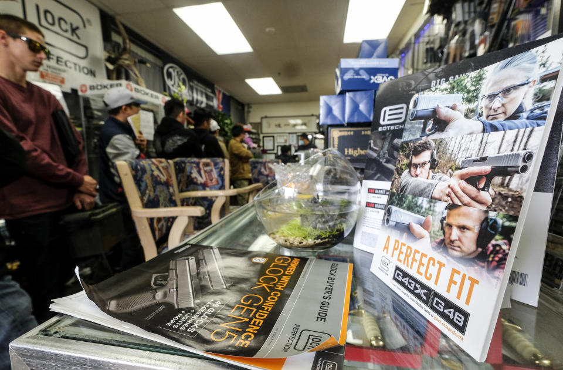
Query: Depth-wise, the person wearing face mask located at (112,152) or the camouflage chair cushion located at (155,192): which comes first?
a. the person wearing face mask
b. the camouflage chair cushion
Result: b.
